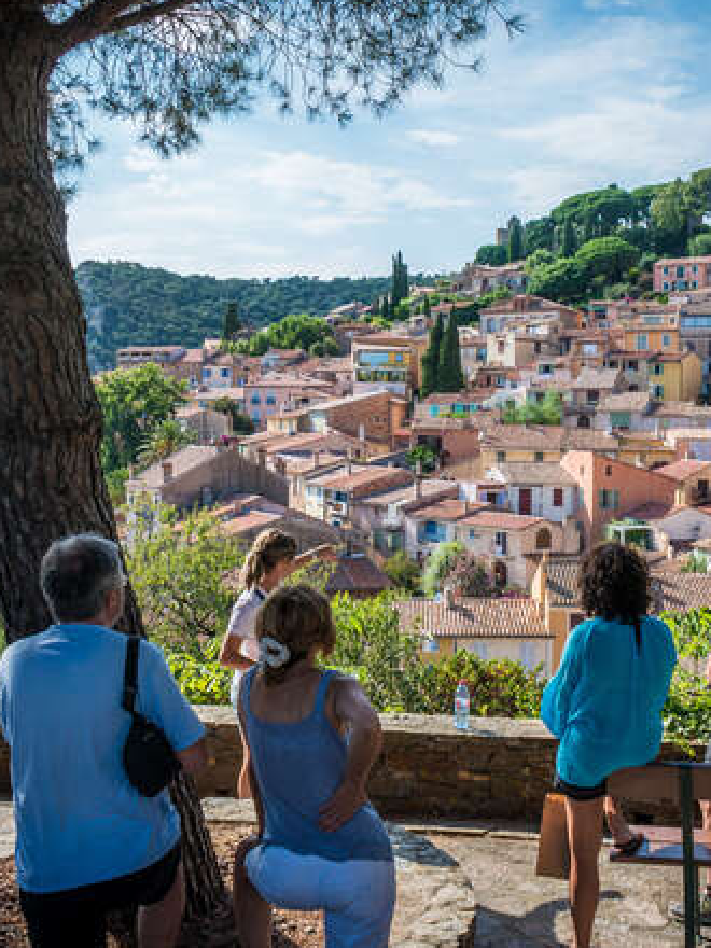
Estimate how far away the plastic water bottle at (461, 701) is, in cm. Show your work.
Endpoints: (462, 679), (462, 731)
Real size ≈ 24.8 cm
Size in the image = 731 − 679 = 52 px
Focal length ≈ 910 px
Depth = focal length × real size ÷ size in the image = 910 × 24.8 ÷ 52 = 434.0 cm
